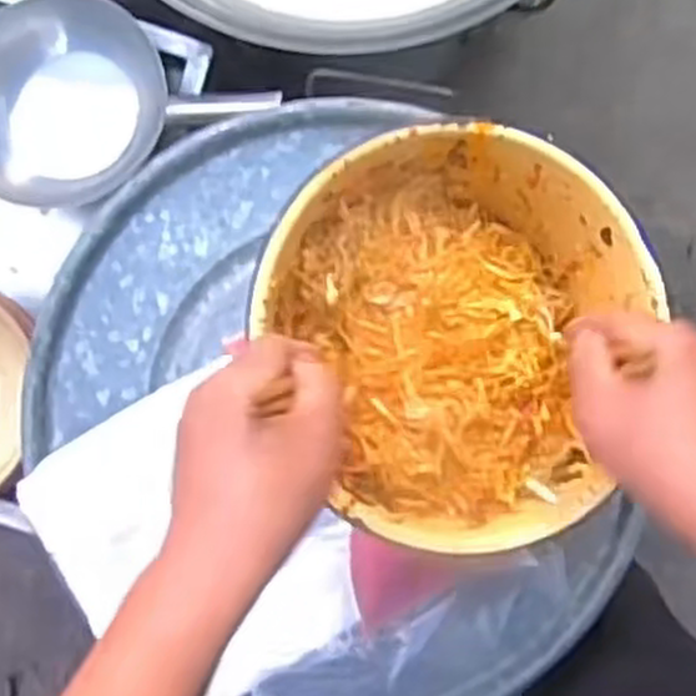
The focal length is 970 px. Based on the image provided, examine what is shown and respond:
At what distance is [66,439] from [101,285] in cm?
10.9

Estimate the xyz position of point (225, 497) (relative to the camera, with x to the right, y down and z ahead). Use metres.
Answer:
(-0.052, 0.061, 0.420)

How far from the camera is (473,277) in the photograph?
1.951ft

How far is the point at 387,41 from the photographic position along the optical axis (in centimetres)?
83.3

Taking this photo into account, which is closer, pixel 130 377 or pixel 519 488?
pixel 519 488

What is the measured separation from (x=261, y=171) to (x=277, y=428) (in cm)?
29.0

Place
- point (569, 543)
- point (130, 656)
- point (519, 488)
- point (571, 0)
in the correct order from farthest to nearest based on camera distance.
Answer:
point (571, 0) > point (569, 543) > point (519, 488) > point (130, 656)

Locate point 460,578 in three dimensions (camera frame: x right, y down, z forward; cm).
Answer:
(7.5, 15.0, 67.2)

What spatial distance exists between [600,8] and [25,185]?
822 mm

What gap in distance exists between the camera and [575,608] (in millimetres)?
678

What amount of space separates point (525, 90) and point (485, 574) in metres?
0.795

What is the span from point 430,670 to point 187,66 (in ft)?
1.865

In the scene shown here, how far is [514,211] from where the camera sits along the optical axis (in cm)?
63.0

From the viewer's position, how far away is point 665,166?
1.295 meters

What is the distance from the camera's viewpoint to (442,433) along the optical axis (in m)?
0.573

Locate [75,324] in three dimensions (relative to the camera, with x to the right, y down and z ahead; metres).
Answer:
(-0.190, -0.018, 0.680)

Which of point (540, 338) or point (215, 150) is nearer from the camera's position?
point (540, 338)

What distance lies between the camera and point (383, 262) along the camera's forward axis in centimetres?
60.6

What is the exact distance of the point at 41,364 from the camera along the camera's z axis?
67.5 cm

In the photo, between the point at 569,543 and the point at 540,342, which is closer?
the point at 540,342

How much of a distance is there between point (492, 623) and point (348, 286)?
0.814 feet

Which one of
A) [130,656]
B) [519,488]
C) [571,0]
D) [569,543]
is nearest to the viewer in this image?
[130,656]

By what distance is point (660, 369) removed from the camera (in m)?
0.449
